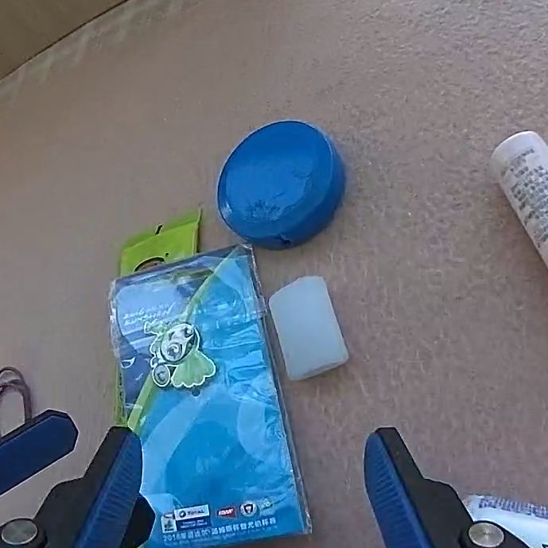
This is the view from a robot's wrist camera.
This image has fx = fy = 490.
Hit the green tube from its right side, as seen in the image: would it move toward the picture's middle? no
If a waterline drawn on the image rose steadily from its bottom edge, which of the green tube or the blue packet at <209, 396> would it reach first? the blue packet
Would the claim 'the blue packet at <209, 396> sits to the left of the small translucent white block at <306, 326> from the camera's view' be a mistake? no
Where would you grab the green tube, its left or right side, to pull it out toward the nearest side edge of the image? left
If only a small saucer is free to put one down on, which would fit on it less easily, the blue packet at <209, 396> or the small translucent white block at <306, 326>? the blue packet
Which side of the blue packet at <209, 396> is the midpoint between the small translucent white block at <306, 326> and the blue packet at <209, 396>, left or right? right
